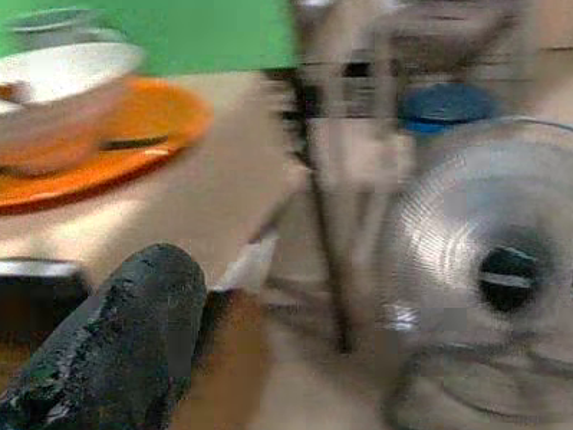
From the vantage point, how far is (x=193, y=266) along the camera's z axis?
0.100 meters

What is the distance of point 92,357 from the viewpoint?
70 millimetres

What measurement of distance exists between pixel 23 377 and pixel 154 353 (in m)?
0.019

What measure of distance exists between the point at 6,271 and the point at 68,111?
12.3 centimetres

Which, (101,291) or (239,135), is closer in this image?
(101,291)

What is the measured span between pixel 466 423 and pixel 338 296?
0.298 meters

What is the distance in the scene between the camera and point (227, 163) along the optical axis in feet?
1.652

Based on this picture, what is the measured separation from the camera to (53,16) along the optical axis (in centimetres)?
60.3

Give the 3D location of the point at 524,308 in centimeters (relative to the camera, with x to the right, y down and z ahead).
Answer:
(32.5, 12.8, 76.2)

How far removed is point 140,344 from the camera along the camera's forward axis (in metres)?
0.078

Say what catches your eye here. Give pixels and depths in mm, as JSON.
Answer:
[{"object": "low side table", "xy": [167, 179], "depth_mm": 429}]

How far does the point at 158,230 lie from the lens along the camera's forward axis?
415 mm

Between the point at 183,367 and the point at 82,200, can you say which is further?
the point at 82,200

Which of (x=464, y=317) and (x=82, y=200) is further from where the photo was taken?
(x=464, y=317)

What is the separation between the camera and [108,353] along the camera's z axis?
0.072 metres

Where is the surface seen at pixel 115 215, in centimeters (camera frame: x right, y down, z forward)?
(-10.7, 0.0, 38.4)

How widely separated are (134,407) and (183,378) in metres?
0.018

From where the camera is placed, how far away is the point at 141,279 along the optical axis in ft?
0.280
